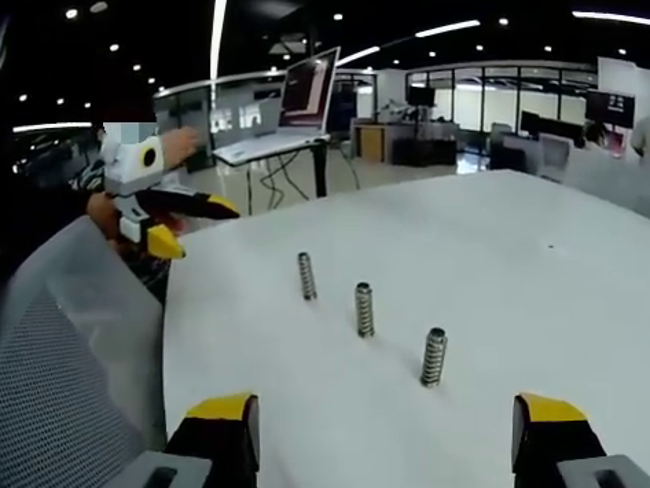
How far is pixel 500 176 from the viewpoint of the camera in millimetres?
900

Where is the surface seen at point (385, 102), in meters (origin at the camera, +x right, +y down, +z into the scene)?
(1.130, -2.958, 5.437)

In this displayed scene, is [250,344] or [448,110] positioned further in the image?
[448,110]

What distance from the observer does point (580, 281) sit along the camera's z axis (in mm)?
295

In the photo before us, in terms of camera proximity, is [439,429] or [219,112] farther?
[219,112]

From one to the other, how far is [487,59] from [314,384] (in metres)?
6.021

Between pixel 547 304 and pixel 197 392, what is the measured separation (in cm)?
39.7

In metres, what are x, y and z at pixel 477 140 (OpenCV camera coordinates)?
(2.669, -1.958, 4.538)

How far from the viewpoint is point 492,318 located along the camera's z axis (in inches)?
10.50

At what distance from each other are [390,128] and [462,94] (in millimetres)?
1883

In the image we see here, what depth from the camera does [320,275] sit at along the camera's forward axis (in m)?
0.395

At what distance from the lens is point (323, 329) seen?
294mm

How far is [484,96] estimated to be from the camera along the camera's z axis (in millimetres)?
4379

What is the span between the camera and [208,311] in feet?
1.147

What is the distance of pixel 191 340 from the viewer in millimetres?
300

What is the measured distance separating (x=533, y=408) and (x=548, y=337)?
236mm

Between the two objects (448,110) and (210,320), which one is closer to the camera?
(210,320)

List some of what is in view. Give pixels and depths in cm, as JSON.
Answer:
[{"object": "spring", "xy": [434, 355], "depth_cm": 18.8}]
